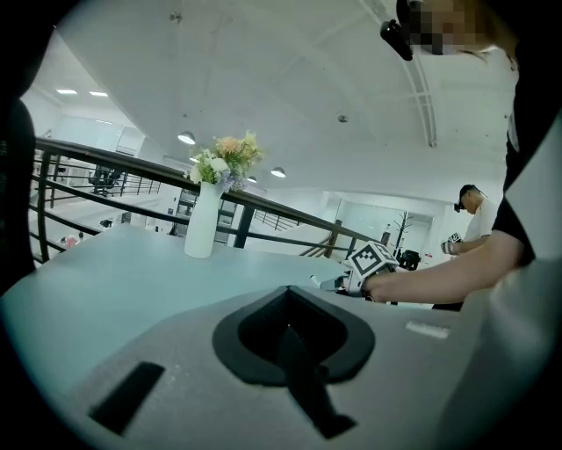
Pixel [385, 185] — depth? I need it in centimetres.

269

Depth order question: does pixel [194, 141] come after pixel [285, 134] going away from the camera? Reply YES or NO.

NO

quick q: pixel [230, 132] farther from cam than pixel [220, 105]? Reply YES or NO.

YES

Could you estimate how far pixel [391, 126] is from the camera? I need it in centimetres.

208

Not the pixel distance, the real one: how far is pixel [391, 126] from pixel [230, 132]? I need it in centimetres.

466

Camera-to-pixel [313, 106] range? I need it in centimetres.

241

